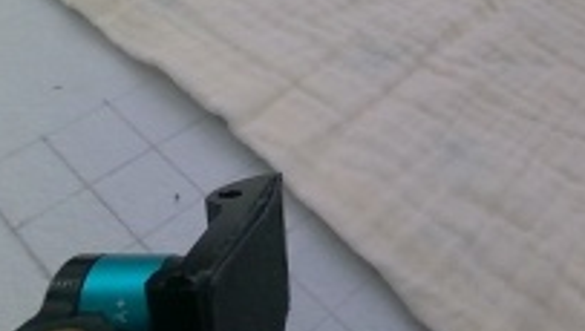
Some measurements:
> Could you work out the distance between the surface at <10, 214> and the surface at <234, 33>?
3.4 in
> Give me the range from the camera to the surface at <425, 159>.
6.7 in
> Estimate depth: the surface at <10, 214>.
6.6 in
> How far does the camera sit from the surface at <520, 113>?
7.1 in
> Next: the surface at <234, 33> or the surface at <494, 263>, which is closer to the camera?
the surface at <494, 263>
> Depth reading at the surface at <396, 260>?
5.9 in
